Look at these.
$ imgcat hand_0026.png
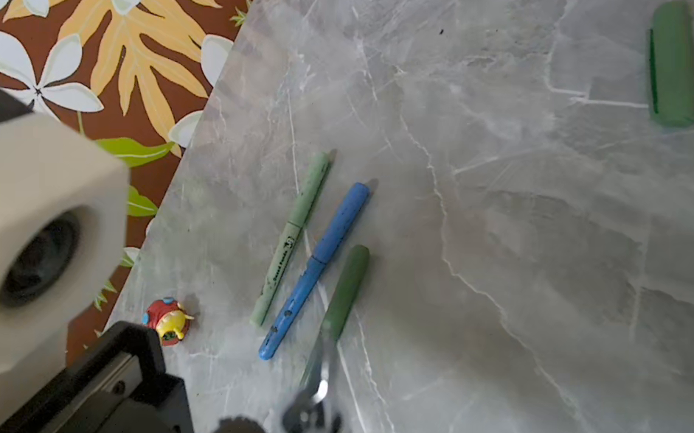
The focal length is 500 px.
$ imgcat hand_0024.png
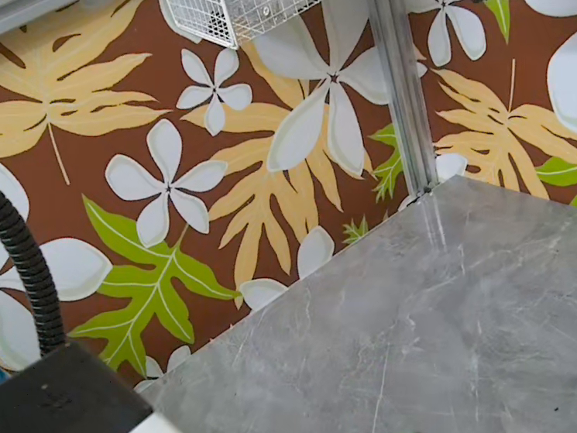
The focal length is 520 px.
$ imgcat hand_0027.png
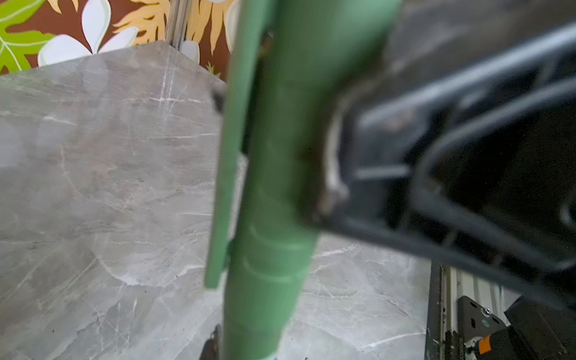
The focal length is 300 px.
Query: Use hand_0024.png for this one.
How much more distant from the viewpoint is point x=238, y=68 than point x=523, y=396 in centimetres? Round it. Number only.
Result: 26
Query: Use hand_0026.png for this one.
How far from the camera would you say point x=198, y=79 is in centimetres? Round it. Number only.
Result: 70
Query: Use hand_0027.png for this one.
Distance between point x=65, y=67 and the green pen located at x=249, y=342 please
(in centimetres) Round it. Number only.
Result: 60
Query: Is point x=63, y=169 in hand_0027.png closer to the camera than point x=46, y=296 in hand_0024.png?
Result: No.
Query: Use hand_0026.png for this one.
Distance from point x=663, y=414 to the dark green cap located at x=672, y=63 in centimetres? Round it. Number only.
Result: 14
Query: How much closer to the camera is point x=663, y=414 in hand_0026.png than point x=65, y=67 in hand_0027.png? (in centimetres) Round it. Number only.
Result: 28
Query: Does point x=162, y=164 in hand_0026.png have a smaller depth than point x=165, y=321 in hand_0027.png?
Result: No.
